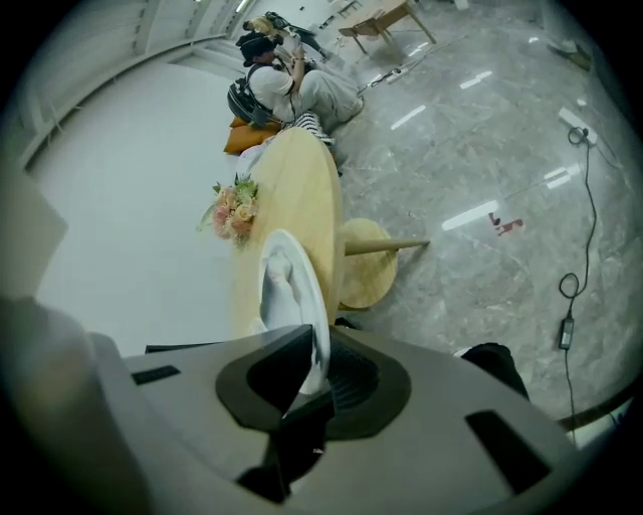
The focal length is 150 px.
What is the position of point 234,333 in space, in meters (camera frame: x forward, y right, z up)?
(0.404, -0.266, -0.251)

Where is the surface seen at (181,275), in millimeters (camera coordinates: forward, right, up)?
(708, -821, -131)

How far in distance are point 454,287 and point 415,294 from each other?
18.3 centimetres

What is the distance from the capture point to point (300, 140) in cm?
19.7

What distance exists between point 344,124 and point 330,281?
4.982 feet

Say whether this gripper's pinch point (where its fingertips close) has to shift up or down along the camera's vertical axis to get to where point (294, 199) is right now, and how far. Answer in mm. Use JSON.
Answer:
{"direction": "up", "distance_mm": 120}

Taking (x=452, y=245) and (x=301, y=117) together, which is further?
(x=301, y=117)

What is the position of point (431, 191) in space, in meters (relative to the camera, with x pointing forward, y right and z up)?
(0.611, 0.543, 0.299)

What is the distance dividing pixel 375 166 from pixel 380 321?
36.83 inches

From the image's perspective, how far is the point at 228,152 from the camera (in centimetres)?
111.3

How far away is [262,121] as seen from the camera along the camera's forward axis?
97.2cm

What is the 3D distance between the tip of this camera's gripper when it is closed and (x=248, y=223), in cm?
29.5

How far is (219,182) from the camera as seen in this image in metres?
1.012

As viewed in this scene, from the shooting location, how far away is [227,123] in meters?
1.162

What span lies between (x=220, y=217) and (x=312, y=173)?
0.263m

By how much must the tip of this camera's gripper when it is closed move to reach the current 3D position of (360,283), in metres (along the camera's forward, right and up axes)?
(0.482, 0.168, -0.067)

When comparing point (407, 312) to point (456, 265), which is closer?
point (456, 265)

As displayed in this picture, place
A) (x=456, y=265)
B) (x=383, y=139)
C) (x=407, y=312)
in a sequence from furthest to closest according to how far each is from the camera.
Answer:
1. (x=383, y=139)
2. (x=407, y=312)
3. (x=456, y=265)

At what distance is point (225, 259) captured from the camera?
925 mm

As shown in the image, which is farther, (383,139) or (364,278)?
(383,139)

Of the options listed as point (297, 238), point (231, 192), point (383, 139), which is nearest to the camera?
point (297, 238)

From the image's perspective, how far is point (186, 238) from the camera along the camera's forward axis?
774 millimetres

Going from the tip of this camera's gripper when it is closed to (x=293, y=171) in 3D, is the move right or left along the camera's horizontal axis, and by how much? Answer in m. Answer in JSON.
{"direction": "left", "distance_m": 0.030}

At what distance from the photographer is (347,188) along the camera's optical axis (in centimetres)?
102.5

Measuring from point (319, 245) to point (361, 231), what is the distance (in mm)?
497

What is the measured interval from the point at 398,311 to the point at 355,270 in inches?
13.92

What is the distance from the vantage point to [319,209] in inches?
5.55
